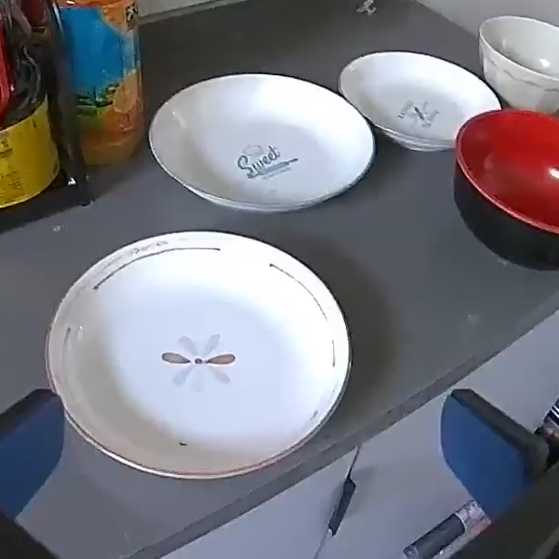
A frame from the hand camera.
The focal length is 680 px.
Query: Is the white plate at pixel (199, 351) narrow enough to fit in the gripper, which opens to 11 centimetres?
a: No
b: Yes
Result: a: No
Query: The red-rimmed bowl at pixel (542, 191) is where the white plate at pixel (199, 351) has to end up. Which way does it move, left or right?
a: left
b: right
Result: b: right
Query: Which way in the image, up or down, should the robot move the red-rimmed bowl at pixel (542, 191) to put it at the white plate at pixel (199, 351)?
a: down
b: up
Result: a: down
